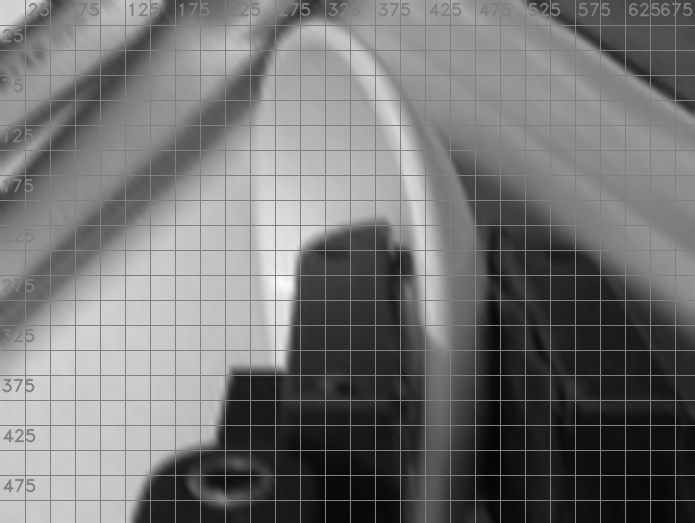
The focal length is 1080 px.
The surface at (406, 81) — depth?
Maybe 0.129 meters.
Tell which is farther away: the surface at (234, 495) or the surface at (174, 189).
The surface at (174, 189), by depth.
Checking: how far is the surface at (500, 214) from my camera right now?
It's roughly 0.121 meters from the lens.
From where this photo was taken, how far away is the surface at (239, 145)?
About 0.128 meters.
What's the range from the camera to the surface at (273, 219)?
That's 0.111 meters.
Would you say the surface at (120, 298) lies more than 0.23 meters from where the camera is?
Nope
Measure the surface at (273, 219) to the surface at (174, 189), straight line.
Somewhere around 0.022 meters.
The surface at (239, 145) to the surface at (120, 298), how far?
0.023 meters or so.
